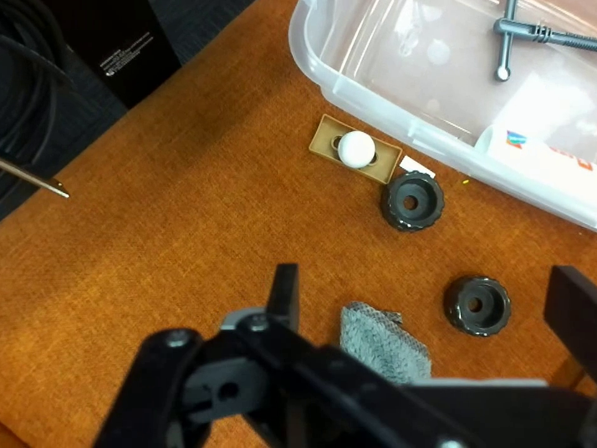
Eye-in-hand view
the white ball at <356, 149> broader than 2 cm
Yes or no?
Yes.
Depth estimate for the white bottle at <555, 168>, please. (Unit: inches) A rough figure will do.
It's roughly 17 in from the lens.
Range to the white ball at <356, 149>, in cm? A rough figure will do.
About 43 cm from the camera.
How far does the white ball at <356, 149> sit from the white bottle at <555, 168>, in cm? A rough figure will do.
Close to 19 cm.
